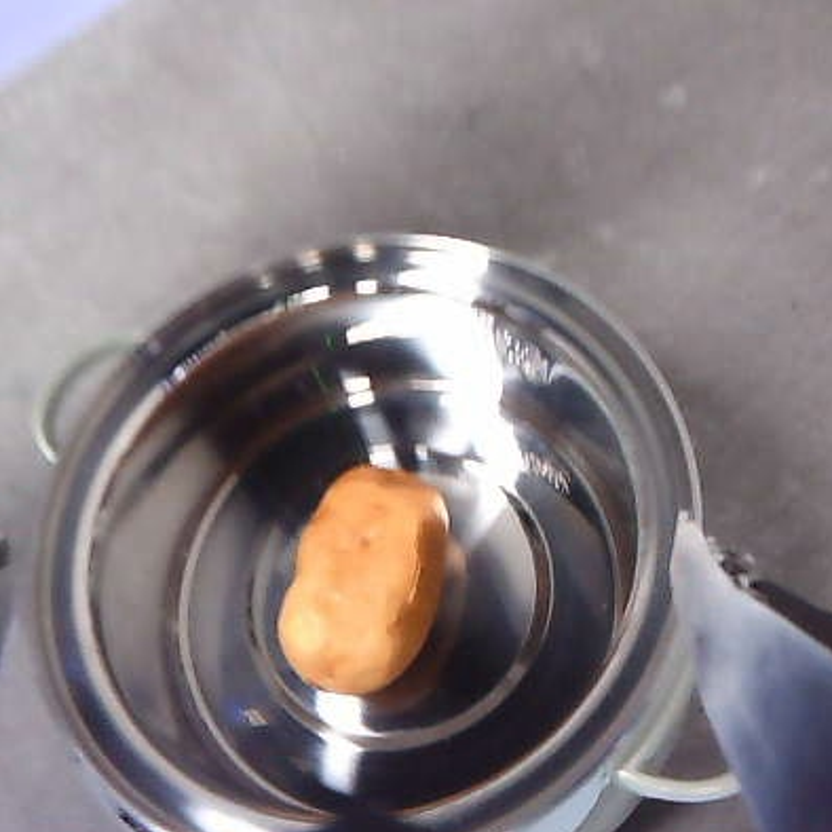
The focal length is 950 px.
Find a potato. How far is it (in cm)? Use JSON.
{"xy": [368, 577], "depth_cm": 35.4}
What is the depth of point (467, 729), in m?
0.376
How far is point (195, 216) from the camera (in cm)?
61.7
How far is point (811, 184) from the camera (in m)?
0.518
